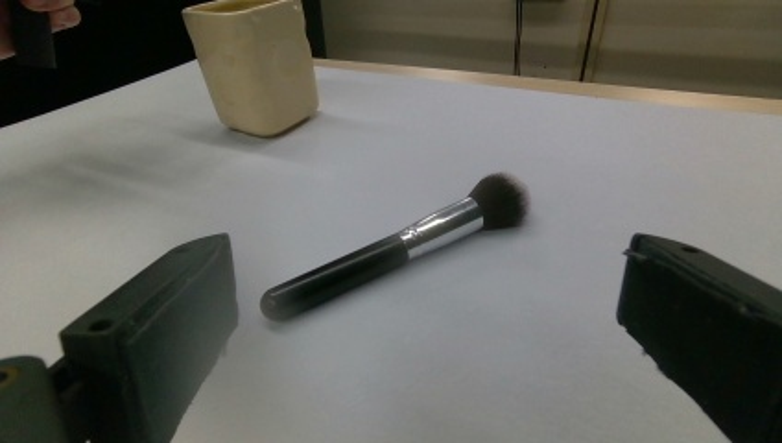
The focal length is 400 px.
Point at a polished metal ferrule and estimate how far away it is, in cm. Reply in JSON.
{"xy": [454, 222], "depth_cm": 22.8}
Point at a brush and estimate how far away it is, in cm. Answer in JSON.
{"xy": [493, 209], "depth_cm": 23.4}
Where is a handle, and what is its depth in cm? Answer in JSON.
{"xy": [343, 274], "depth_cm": 20.6}
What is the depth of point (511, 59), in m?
1.426
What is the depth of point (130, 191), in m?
0.319
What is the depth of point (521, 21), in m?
1.342
